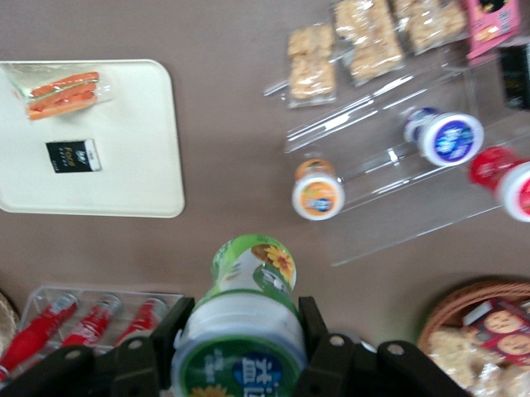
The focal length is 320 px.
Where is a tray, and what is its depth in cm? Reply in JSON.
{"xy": [131, 127], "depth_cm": 53.1}
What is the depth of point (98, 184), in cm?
57.7
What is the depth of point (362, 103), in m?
0.483
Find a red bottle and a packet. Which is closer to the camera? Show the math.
Red bottle: at (34, 337), depth ≈ 57.0 cm
Packet: at (50, 88), depth ≈ 44.6 cm
Compare the depths: 44.6 < 57.0
Closer: packet
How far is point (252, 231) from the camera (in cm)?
58.3
